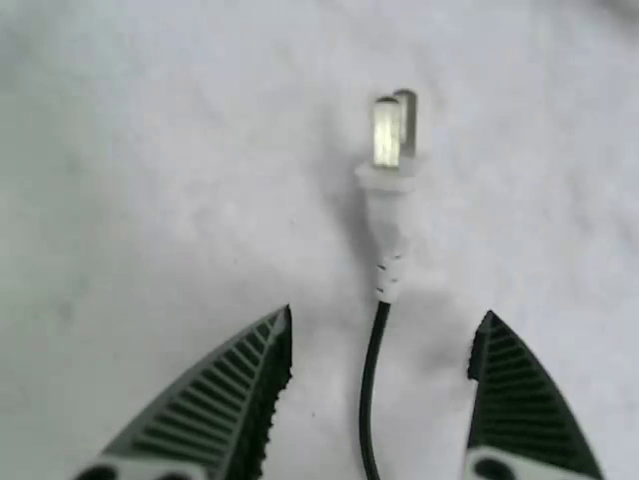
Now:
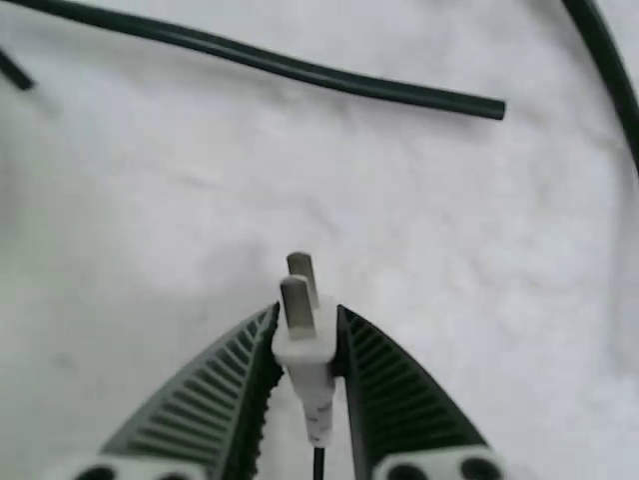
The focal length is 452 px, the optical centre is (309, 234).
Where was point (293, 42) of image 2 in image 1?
out of view
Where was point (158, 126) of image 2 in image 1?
out of view
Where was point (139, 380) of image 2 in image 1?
[134, 247]
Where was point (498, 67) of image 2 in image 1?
out of view
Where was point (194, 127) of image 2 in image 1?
out of view
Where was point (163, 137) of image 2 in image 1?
out of view
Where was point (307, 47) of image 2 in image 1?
out of view
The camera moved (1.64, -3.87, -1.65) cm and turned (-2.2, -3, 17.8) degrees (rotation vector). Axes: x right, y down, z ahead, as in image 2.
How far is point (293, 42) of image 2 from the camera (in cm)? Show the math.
In image 1: out of view, so can't triangulate
Estimated depth ≈ 11.7 cm
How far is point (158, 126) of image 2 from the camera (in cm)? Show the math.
In image 1: out of view, so can't triangulate
Estimated depth ≈ 12.6 cm
